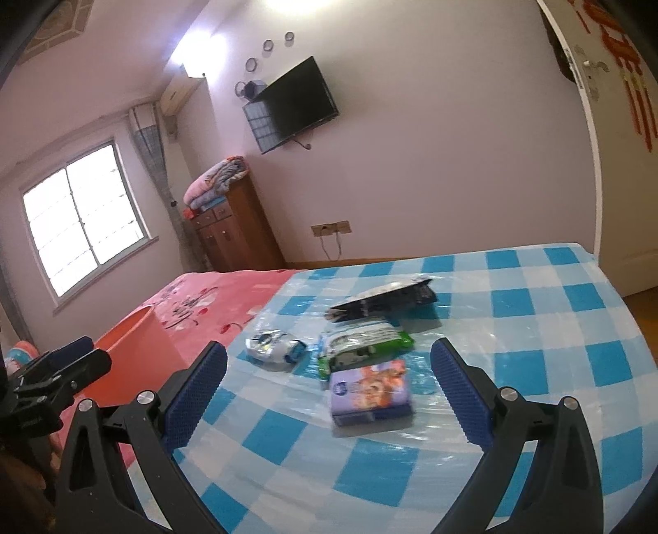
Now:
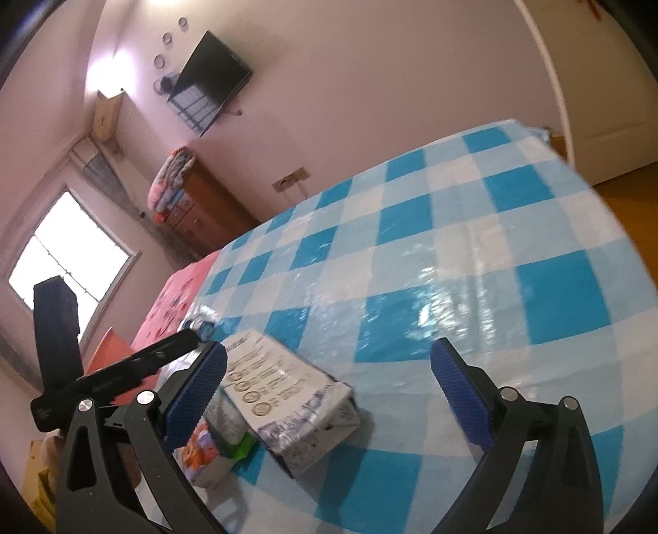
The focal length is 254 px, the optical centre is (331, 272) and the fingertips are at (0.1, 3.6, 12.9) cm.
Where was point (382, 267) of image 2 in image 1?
[502, 334]
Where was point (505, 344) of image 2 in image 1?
[583, 387]
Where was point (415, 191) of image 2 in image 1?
[516, 284]
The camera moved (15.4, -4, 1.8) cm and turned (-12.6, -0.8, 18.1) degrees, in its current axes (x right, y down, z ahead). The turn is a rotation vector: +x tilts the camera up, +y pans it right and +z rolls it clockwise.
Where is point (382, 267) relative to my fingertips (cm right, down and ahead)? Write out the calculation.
In image 1: (502, 334)
Lens distortion: too large to triangulate
Depth: about 20.9 cm
Right of the camera = (x - centre x) * depth / focal length = (382 - 331) * 20.9 / 254 = 4.2 cm
Down from the camera = (y - centre y) * depth / focal length = (267 - 272) * 20.9 / 254 = -0.4 cm
Offset = (right, down, depth) - fingertips = (4.2, -0.4, 20.9) - (0.1, 3.6, 12.9) = (4.1, -4.0, 8.0) cm
Between the fingers? no
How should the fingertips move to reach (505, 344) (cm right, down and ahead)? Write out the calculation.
In image 1: (583, 387)
Lens distortion: too large to triangulate
Depth: about 11.2 cm
Right of the camera: about 9.6 cm
Down from the camera: about 4.0 cm
Offset = (right, down, depth) - fingertips = (9.6, 4.0, 11.2) - (0.1, 3.6, 12.9) = (9.5, 0.4, -1.7) cm
Between the fingers? no
